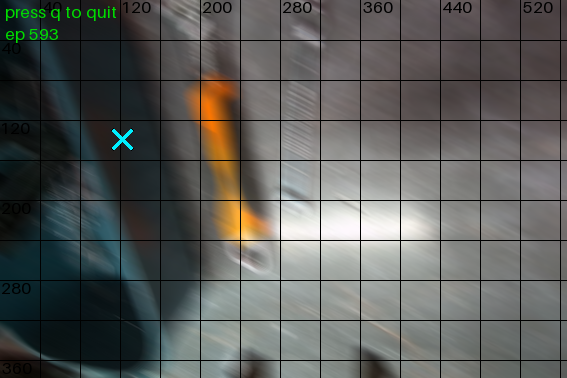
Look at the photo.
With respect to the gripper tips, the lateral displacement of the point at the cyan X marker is 4.1 inches to the left.
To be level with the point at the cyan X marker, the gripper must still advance 3.5 inches.
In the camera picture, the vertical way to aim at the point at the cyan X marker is up.
